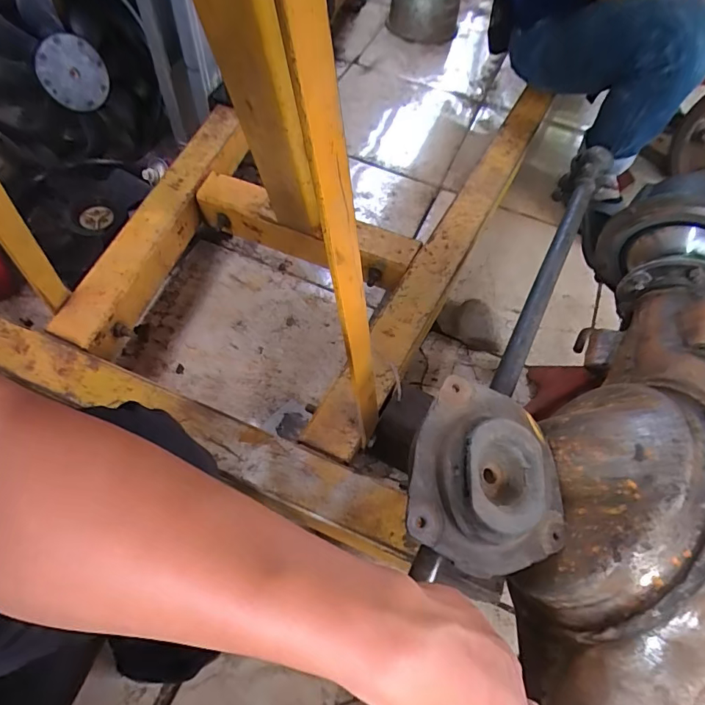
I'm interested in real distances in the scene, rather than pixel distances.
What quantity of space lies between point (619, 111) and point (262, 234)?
580 mm

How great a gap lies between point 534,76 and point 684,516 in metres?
0.825

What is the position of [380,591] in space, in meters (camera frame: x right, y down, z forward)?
(0.012, 0.108, 0.206)

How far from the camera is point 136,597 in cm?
18.9

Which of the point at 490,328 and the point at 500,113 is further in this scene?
the point at 500,113

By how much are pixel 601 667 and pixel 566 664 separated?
0.031 meters

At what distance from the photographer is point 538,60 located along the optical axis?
78.4 centimetres

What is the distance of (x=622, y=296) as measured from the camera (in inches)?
21.28

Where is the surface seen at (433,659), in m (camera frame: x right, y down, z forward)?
(0.036, 0.135, 0.198)

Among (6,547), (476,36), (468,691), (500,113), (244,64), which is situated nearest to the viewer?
(6,547)

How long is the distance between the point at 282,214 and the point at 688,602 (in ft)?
2.077

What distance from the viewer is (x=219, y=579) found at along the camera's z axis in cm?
19.2

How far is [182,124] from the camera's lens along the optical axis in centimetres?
89.9

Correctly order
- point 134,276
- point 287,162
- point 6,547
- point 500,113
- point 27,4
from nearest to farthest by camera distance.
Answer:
point 6,547
point 287,162
point 134,276
point 27,4
point 500,113

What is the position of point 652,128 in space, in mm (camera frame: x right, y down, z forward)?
(485, -362, 733)

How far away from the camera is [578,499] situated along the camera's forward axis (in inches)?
14.32

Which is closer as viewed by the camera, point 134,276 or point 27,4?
point 134,276

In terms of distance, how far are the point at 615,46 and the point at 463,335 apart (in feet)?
1.669

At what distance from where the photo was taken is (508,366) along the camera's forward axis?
42.6 cm

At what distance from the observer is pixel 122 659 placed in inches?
18.17

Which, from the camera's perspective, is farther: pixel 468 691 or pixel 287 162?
pixel 287 162

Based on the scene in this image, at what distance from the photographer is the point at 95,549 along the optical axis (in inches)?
7.20

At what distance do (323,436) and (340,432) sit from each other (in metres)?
0.022
